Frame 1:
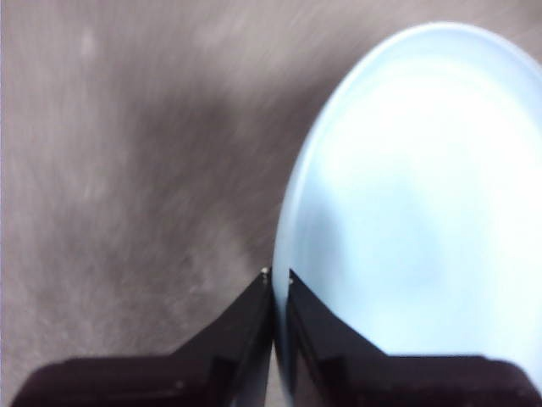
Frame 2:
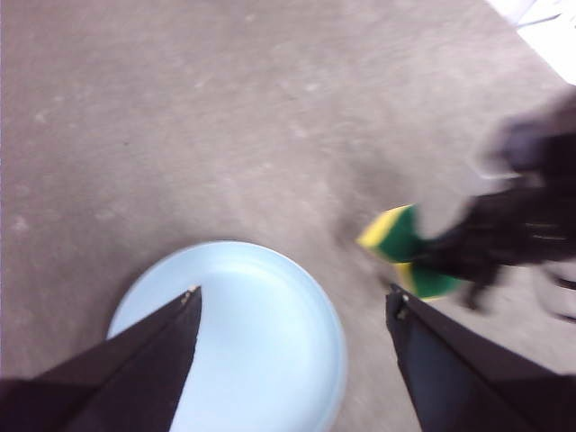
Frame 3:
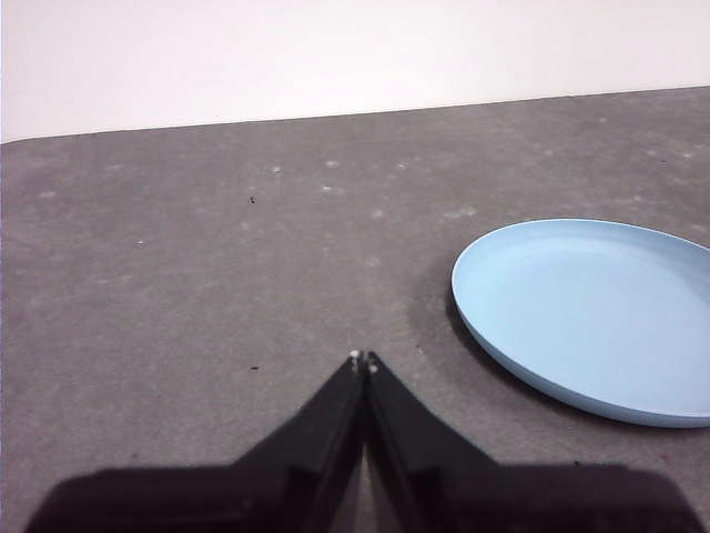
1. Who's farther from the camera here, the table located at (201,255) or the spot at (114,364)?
table located at (201,255)
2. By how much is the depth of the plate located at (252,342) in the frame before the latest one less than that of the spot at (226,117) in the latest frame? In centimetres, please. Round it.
36
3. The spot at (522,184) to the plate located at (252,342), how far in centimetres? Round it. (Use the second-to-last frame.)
26
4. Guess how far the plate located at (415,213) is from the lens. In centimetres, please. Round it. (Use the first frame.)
18
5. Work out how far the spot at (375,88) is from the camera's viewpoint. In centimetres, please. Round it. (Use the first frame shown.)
17
